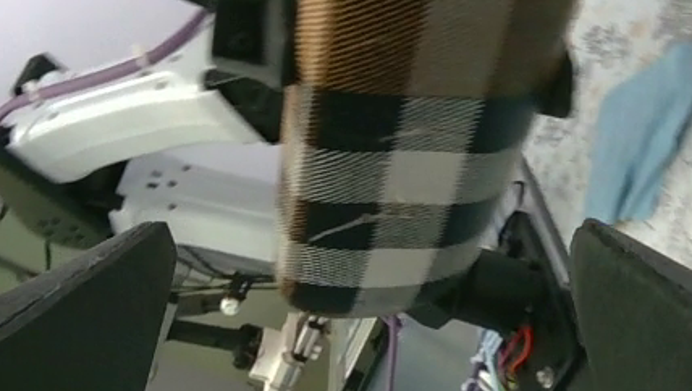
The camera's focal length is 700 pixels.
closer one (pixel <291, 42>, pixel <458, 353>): pixel <291, 42>
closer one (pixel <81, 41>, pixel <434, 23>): pixel <434, 23>
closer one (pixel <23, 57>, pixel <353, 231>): pixel <353, 231>
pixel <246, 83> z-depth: 36.1 centimetres
